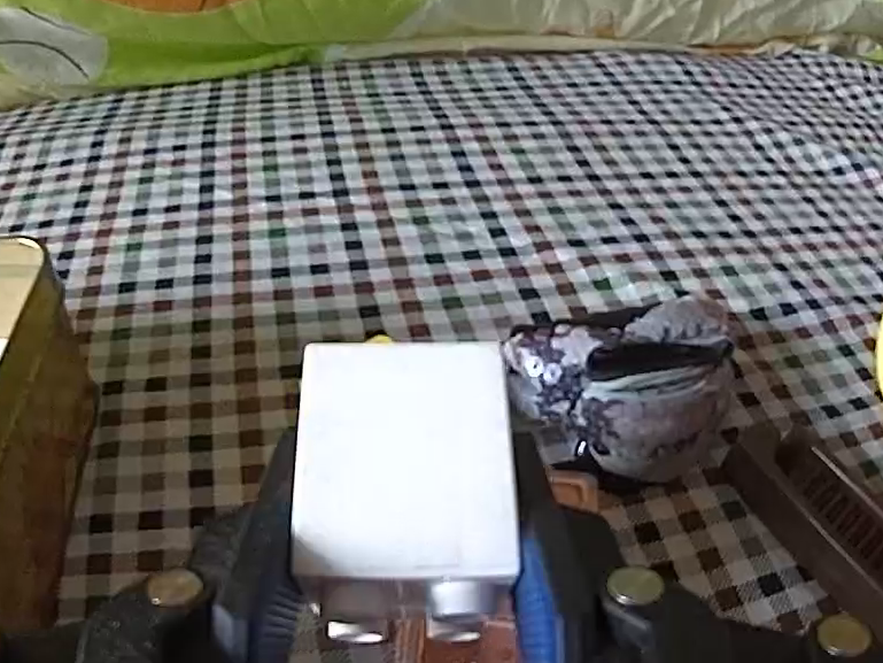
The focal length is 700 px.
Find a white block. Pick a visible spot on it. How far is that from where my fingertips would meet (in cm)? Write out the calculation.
Where the fingertips would meet: at (402, 459), depth ≈ 13.1 cm
White block: at (402, 457), depth ≈ 9.8 cm
Ahead = object depth - fingertip depth = 9.8 - 13.1 = -3.3 cm
Right of the fingertips ≈ 0.0 cm
Down from the fingertips ≈ -0.9 cm
Total distance = √(ahead² + right² + down²) = √((-3.3)² + 0.0² + (-0.9)²) = 3.4 cm
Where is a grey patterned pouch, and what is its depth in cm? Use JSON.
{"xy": [620, 400], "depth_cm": 16.3}
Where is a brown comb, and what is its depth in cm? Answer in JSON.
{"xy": [873, 538], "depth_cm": 14.1}
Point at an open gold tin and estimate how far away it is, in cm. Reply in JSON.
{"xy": [57, 365], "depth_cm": 16.3}
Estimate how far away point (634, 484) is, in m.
0.18
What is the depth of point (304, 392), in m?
0.10
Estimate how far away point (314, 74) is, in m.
0.38
